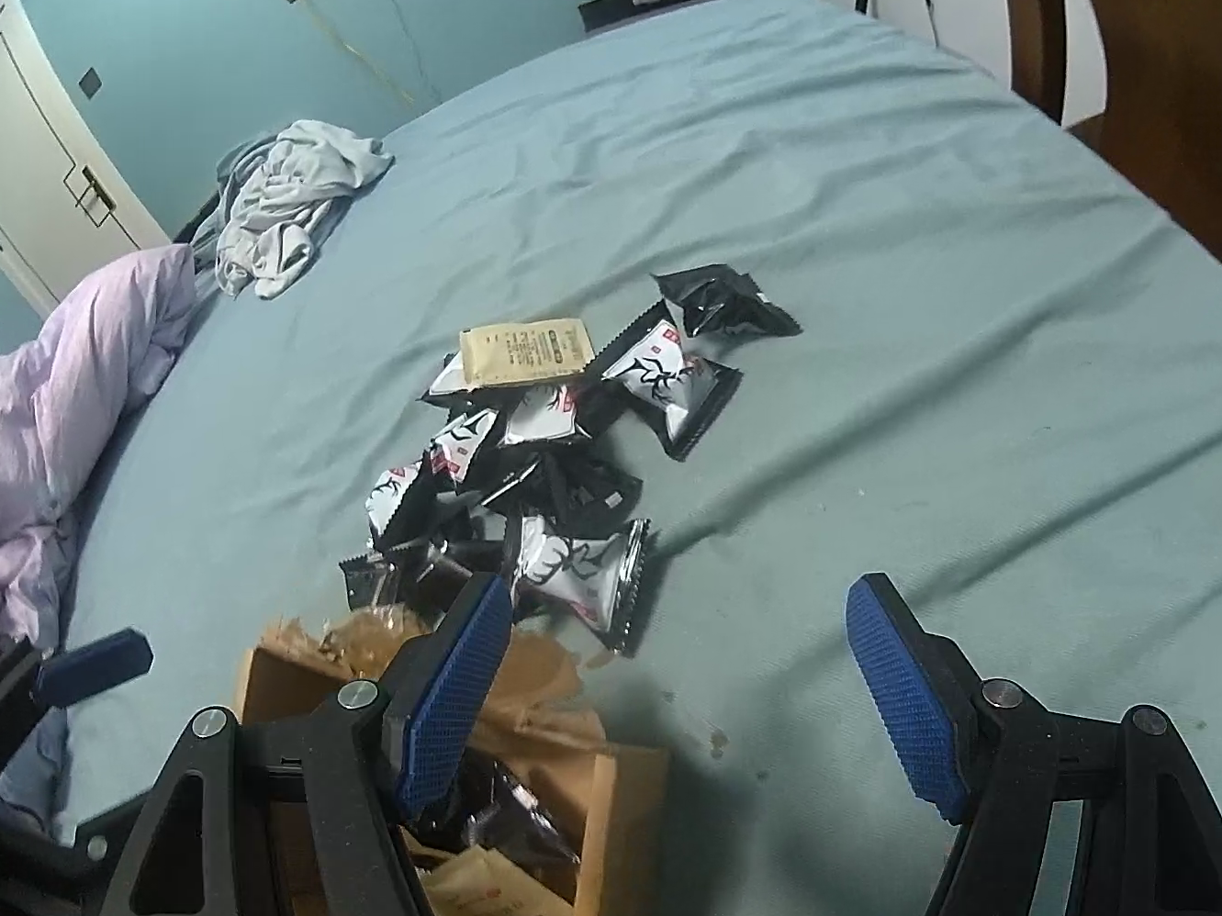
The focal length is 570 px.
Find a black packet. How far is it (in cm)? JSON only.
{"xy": [712, 296], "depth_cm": 28.7}
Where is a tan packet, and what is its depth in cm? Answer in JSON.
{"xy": [549, 351], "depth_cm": 32.3}
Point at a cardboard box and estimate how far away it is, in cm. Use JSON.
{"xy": [599, 789], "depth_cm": 13.8}
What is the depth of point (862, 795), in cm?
17.2
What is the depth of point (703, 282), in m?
0.293
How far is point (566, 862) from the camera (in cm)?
16.9
